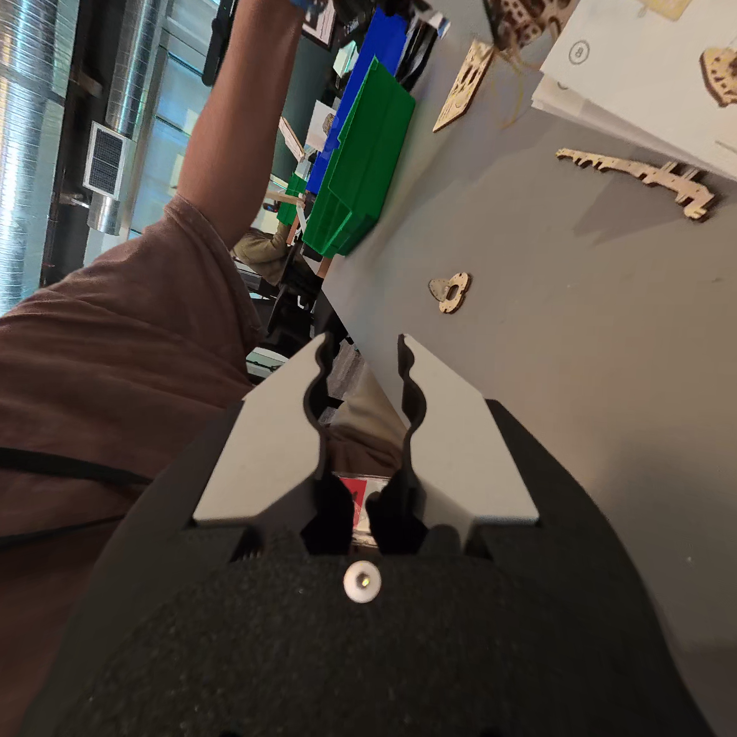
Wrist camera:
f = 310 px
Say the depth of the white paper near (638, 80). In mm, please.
106
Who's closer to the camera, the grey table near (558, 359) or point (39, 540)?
grey table near (558, 359)
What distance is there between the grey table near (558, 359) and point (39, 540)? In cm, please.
33.1
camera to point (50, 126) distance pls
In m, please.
2.497
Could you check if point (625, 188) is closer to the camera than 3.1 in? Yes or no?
no
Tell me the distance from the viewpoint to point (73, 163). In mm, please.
3586
